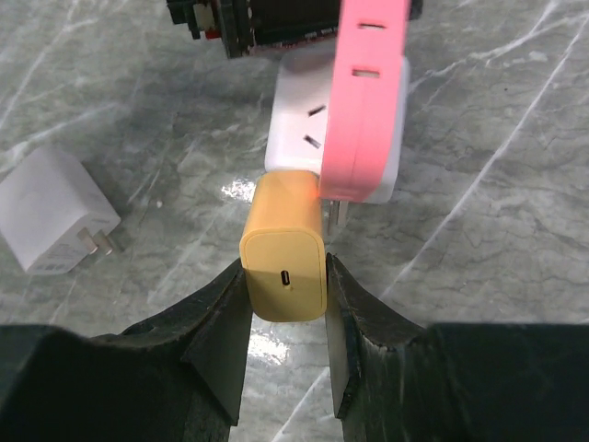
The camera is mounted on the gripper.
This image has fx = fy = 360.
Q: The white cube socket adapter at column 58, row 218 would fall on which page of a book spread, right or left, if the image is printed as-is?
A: Left.
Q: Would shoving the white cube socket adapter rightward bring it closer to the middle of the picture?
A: Yes.
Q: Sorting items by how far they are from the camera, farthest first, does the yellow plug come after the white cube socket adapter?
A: Yes.
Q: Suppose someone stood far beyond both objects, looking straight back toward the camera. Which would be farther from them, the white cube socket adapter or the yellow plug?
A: The yellow plug.
